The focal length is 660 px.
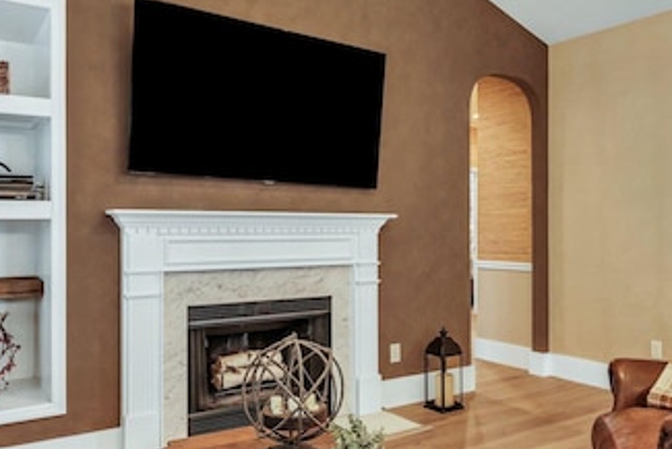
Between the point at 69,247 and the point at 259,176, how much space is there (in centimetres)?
104

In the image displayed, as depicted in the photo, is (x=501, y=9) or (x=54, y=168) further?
(x=501, y=9)

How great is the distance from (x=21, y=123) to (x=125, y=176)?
1.71 ft

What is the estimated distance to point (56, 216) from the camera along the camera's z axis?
322cm

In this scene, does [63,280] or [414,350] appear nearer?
[63,280]

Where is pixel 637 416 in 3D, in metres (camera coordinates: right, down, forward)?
(1.16, 0.74, 2.42)

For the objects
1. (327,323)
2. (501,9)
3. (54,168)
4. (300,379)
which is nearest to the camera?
(300,379)

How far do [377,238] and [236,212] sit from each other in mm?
991

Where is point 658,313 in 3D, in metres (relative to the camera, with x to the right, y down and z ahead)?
(2.23, 0.61, 4.34)

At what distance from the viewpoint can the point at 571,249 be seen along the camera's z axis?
4941 mm

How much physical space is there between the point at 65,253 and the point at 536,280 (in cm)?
345

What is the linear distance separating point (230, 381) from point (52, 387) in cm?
89

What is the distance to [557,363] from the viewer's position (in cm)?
501

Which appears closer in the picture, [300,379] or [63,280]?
[300,379]

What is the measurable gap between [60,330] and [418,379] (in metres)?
2.25

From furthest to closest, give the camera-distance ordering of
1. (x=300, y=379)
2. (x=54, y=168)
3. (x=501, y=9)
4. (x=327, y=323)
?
(x=501, y=9)
(x=327, y=323)
(x=54, y=168)
(x=300, y=379)

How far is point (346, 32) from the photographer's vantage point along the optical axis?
13.6ft

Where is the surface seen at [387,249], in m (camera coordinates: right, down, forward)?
(0.35, 0.16, 4.31)

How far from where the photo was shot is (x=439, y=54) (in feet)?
14.8

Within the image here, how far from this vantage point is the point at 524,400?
14.5 ft

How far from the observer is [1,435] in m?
3.19

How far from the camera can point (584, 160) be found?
4.86 metres

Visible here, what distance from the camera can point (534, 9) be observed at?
15.4 feet
